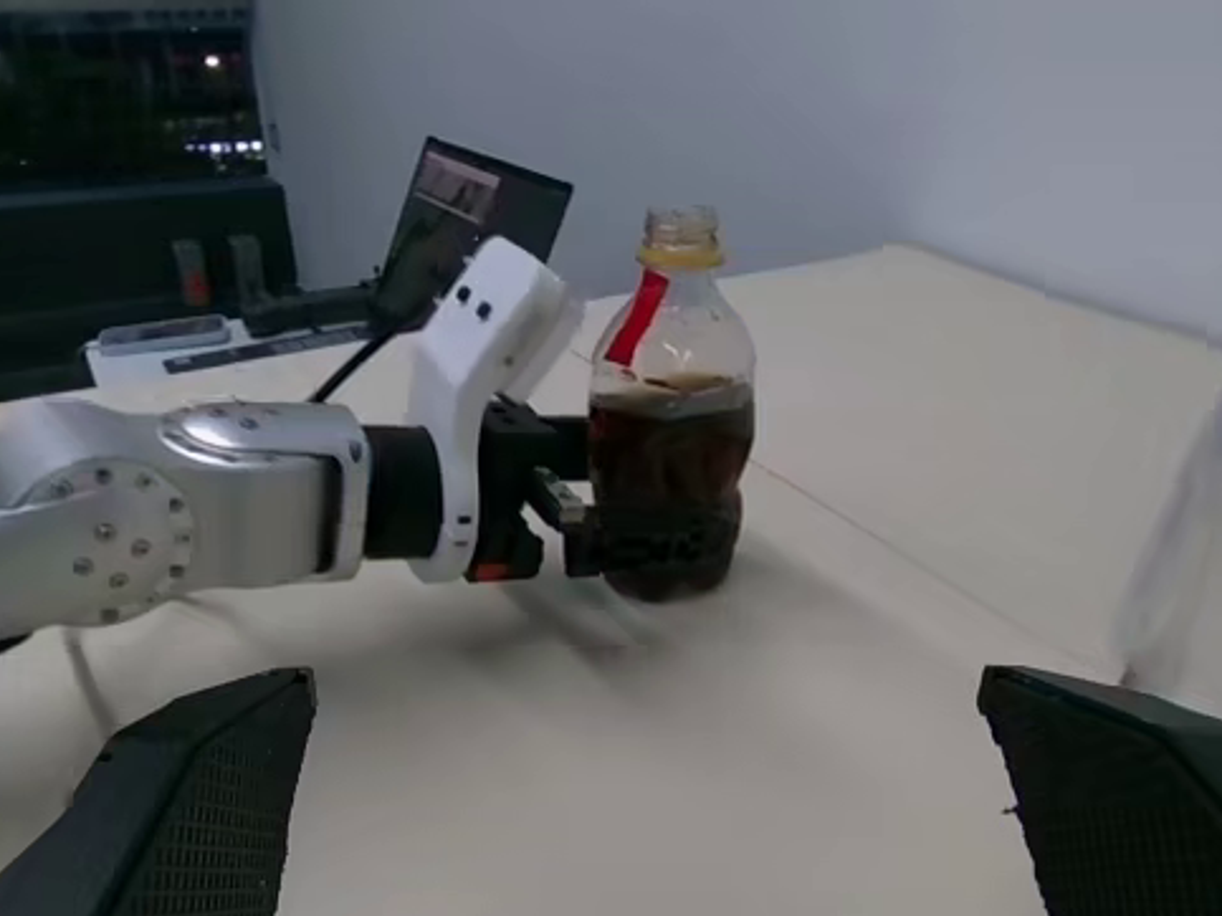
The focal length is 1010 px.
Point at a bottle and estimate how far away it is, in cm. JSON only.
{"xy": [674, 363], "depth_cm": 35.8}
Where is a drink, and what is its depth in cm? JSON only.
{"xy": [669, 439], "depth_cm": 36.3}
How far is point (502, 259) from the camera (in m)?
0.319
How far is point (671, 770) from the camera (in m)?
0.334
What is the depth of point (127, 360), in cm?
104.1
